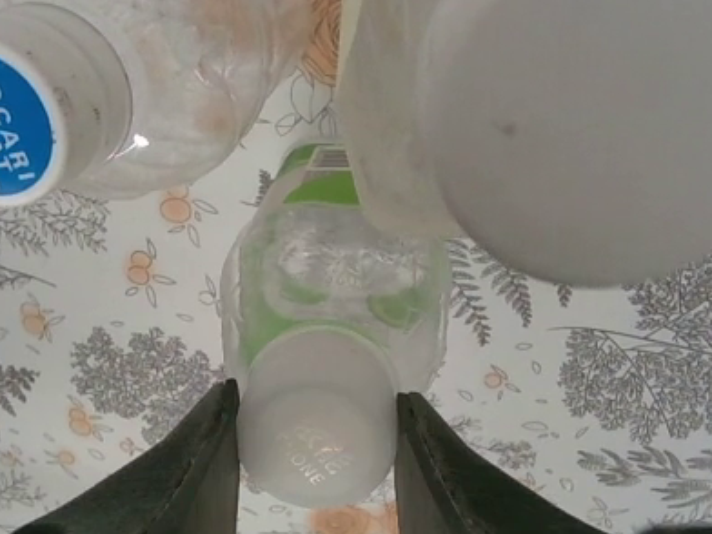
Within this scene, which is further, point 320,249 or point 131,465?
point 320,249

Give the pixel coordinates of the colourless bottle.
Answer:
(153, 29)

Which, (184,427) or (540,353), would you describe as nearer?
(184,427)

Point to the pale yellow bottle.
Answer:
[384,40]

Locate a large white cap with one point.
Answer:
[614,93]

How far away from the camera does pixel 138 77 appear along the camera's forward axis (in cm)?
13.9

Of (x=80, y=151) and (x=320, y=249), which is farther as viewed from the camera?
(x=320, y=249)

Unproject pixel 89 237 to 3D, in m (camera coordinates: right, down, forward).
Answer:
(-0.115, -0.013, 0.304)

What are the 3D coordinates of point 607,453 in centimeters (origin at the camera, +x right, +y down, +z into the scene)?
(11.6, 8.6, 32.9)

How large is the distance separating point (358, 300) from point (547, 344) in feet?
0.543

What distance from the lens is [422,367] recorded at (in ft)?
0.594

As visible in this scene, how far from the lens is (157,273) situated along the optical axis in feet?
1.013

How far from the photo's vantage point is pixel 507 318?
0.998 ft

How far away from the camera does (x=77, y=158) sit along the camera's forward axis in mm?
123

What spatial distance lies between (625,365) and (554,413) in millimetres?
38

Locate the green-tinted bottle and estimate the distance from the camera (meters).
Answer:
(329, 286), 0.167 meters

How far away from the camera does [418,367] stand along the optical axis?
178 mm

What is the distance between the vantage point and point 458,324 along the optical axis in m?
0.307

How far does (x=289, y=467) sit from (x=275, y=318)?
4.0 centimetres

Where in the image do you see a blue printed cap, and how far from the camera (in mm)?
(0,122), 115 mm

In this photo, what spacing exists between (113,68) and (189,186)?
161 mm

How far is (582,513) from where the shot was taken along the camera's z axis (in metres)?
0.345
